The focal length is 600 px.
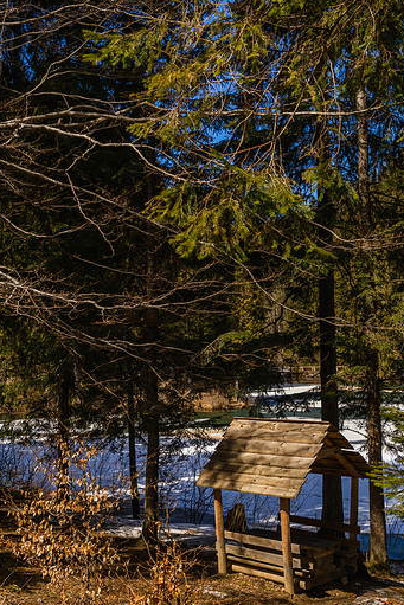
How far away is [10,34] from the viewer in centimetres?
992

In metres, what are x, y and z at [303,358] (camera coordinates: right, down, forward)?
(2.09, 1.13, 12.26)

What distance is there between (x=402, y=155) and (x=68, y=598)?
1002cm

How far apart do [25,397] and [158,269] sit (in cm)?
479

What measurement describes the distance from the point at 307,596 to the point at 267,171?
6.87m

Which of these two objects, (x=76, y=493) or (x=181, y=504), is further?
(x=181, y=504)

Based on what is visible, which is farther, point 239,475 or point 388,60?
point 239,475

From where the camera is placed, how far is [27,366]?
41.7ft

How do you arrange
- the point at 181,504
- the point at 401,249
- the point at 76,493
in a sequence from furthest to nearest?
the point at 181,504
the point at 401,249
the point at 76,493

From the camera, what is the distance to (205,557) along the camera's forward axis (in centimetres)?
1136

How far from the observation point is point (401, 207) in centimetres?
1186

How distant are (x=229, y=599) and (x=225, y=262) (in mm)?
4820

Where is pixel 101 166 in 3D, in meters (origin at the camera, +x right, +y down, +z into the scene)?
(-1.85, -2.52, 10.99)

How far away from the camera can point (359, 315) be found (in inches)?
434

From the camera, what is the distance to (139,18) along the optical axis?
7375 mm

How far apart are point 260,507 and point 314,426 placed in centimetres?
706

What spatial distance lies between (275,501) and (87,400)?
8816 mm

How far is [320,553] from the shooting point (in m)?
9.40

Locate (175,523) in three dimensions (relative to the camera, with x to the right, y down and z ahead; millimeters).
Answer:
(-602, 5210, 14488)

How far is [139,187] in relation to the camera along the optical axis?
1117 cm

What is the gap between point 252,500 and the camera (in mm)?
16763

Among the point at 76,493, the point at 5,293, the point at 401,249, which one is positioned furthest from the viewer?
the point at 401,249
